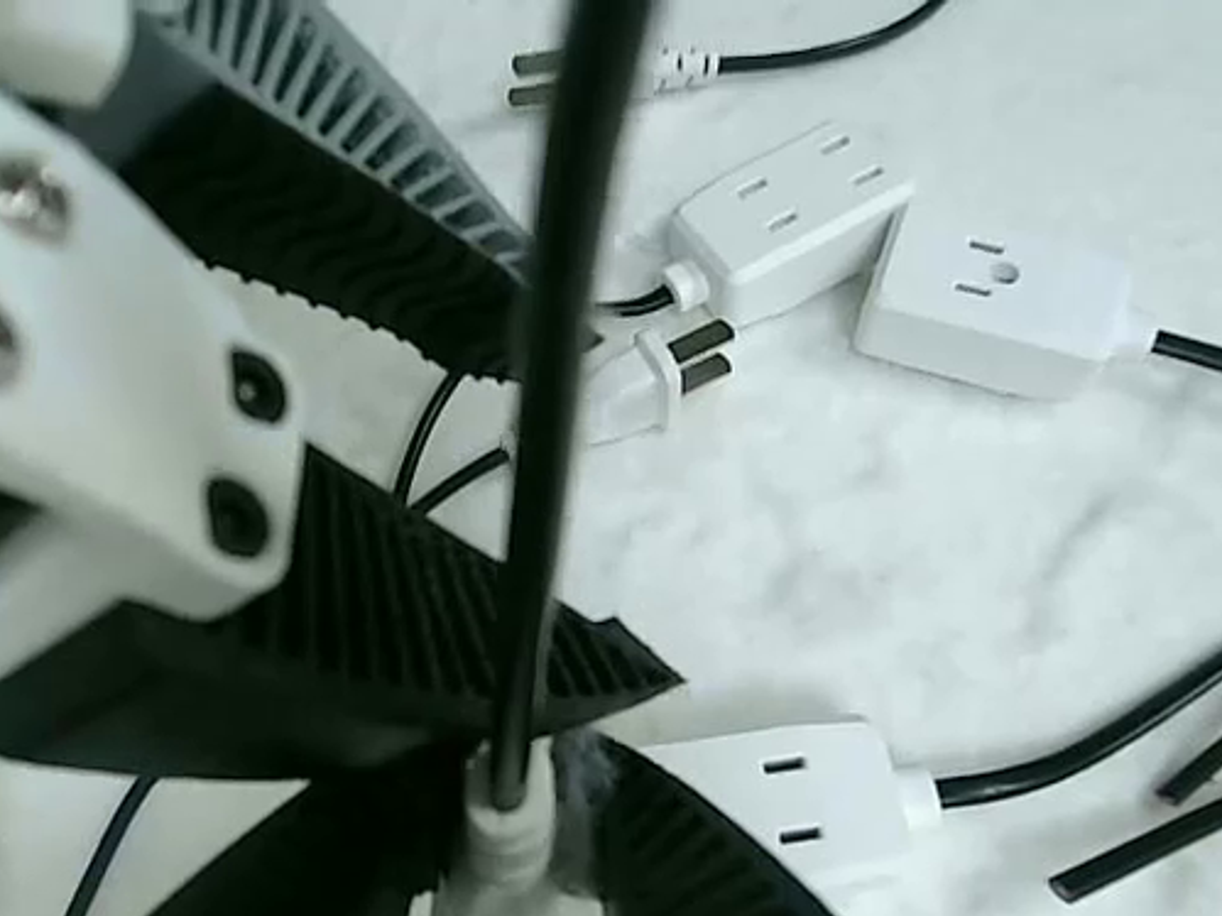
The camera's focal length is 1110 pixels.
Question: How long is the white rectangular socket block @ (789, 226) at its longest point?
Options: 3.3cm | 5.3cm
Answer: 5.3cm

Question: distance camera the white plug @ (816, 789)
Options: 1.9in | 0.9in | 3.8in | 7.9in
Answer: 7.9in

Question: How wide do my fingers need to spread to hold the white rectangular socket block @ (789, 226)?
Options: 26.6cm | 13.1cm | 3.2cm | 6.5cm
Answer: 3.2cm

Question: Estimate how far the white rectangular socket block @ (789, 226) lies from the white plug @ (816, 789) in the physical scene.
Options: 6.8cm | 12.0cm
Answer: 12.0cm

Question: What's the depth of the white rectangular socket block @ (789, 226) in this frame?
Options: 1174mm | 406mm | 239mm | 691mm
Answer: 239mm

